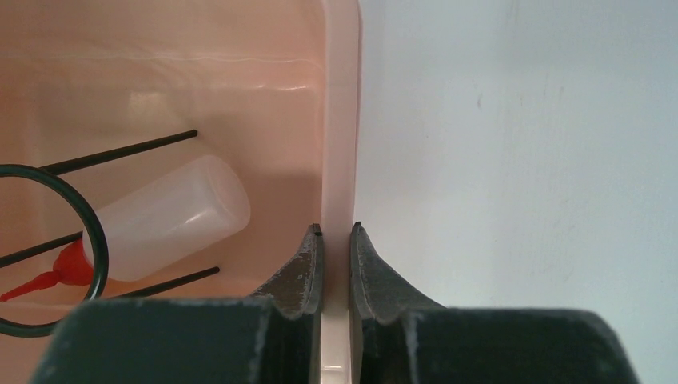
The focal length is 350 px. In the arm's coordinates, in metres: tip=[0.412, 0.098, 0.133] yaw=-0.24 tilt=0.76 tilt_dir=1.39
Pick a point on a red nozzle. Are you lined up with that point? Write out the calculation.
Red nozzle: at (71, 272)
Spot straight below the gripper: (347, 192)
Error right in the picture: about -0.193 m
Error up in the picture: about -0.052 m
Picture right, in the arm's axes = (cos(yaw), sin(yaw)) = (cos(-0.24), sin(-0.24)) = (0.971, -0.238)
Picture up, in the arm's axes = (-sin(yaw), cos(yaw)) = (0.238, 0.971)
Move = error right * picture right + error up * picture up = -0.193 * (0.971, -0.238) + (-0.052) * (0.238, 0.971) = (-0.200, -0.005) m
Goal = tip + move = (0.412, 0.098) + (-0.200, -0.005) = (0.212, 0.093) m
Distance to move = sqrt((-0.200)^2 + (-0.005)^2) = 0.200 m
Lined up (within 0.02 m)? 0.200 >= 0.02, so no
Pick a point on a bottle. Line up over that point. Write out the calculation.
Bottle: at (187, 210)
Spot straight below the gripper: (347, 192)
Error right in the picture: about -0.105 m
Error up in the picture: about -0.006 m
Picture right, in the arm's axes = (cos(yaw), sin(yaw)) = (cos(-0.24), sin(-0.24)) = (0.971, -0.238)
Picture up, in the arm's axes = (-sin(yaw), cos(yaw)) = (0.238, 0.971)
Move = error right * picture right + error up * picture up = -0.105 * (0.971, -0.238) + (-0.006) * (0.238, 0.971) = (-0.103, 0.019) m
Goal = tip + move = (0.412, 0.098) + (-0.103, 0.019) = (0.309, 0.117) m
Distance to move = sqrt((-0.103)^2 + 0.019^2) = 0.105 m
Lined up before the move (within 0.02 m)? 0.105 >= 0.02, so no
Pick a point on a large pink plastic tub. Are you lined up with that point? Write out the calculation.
Large pink plastic tub: at (128, 72)
Spot straight below the gripper: (347, 192)
Error right in the picture: about -0.170 m
Error up in the picture: about 0.092 m
Picture right, in the arm's axes = (cos(yaw), sin(yaw)) = (cos(-0.24), sin(-0.24)) = (0.971, -0.238)
Picture up, in the arm's axes = (-sin(yaw), cos(yaw)) = (0.238, 0.971)
Move = error right * picture right + error up * picture up = -0.170 * (0.971, -0.238) + 0.092 * (0.238, 0.971) = (-0.143, 0.130) m
Goal = tip + move = (0.412, 0.098) + (-0.143, 0.130) = (0.269, 0.228) m
Distance to move = sqrt((-0.143)^2 + 0.130^2) = 0.193 m
Lined up (within 0.02 m)? 0.193 >= 0.02, so no
